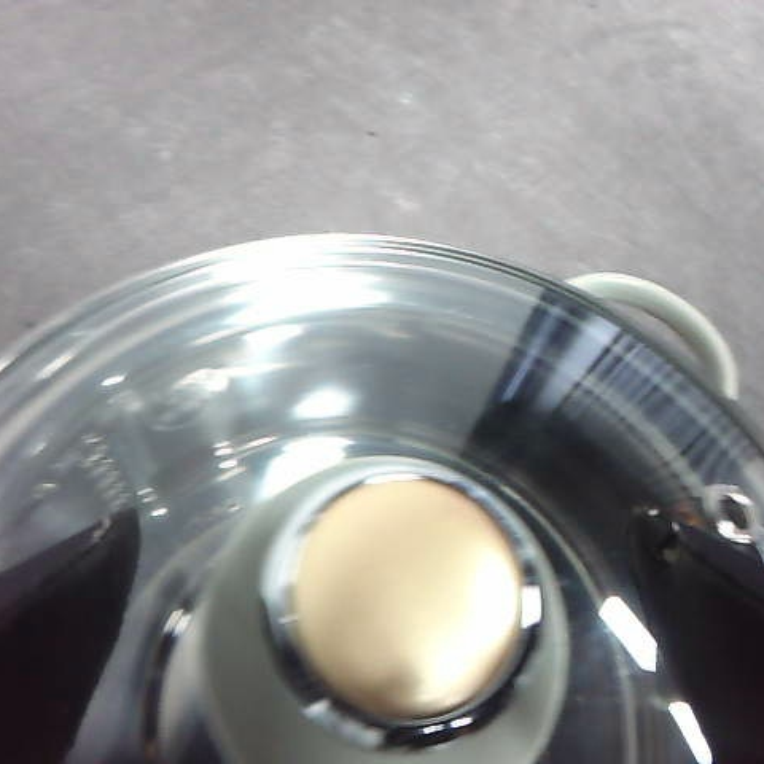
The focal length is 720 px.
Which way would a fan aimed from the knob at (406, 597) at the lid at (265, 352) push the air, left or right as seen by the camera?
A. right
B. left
B
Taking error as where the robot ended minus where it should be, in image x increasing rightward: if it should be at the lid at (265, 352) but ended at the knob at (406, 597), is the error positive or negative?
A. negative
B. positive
B
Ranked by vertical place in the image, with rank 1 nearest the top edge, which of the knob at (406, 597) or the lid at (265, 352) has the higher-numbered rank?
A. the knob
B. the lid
A
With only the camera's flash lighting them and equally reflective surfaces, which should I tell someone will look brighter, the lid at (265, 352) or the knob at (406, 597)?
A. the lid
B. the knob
B
